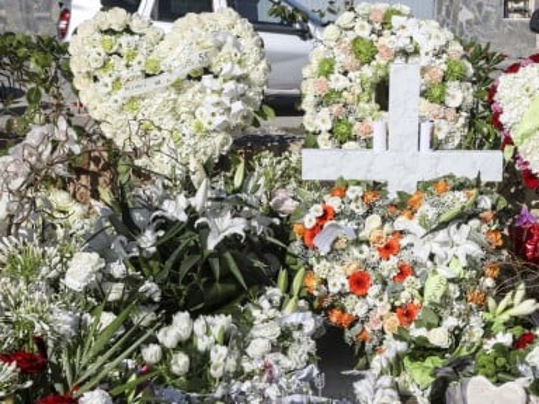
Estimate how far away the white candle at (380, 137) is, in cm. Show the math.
Edges: (379, 119), (379, 152)
Actual size ~ 14.2 cm
Apparent size = 152 - 119 = 33 px
Focal length ~ 1050 px
Distance = focal length * actual size / apparent size = 1050 * 14.2 / 33 = 451.8 cm
